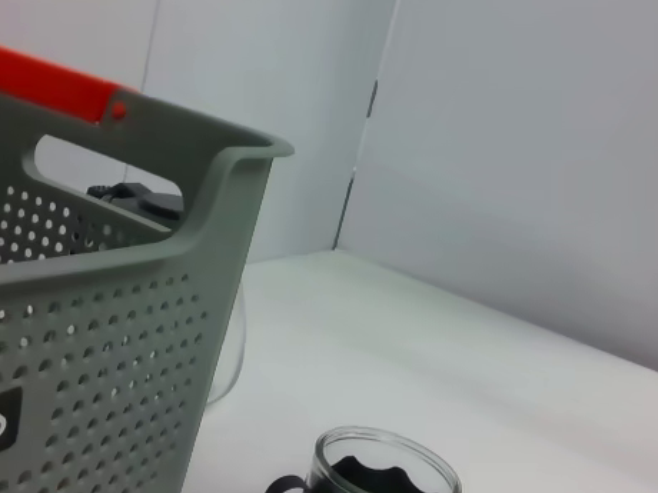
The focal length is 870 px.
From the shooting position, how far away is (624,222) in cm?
91.8

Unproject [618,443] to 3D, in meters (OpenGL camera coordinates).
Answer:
(0.218, -0.149, -0.680)

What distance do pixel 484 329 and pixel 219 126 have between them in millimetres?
532

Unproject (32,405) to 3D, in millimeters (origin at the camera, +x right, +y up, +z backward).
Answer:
(-96, -52, -280)

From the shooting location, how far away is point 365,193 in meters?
1.03

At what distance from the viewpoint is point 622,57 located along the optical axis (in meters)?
0.90

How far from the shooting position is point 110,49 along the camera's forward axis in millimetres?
632

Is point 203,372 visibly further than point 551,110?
No

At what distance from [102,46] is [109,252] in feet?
1.25

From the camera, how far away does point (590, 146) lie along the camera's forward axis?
924 mm

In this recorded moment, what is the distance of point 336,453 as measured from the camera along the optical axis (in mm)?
483

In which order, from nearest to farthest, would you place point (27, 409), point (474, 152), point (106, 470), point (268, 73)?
point (27, 409), point (106, 470), point (268, 73), point (474, 152)

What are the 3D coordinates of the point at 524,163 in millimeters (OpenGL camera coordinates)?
(209, 90, -952)

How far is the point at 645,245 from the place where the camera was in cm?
91.3

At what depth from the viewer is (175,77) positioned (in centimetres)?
70.5

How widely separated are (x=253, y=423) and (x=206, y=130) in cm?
21.9

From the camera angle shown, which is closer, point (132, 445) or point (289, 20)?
point (132, 445)

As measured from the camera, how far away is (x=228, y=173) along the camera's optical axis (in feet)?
1.06

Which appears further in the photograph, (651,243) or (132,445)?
(651,243)

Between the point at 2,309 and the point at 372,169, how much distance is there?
0.79m

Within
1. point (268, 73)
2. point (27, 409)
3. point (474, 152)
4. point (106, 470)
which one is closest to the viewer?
point (27, 409)

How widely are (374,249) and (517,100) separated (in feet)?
0.77

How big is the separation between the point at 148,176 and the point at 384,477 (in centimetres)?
34.7
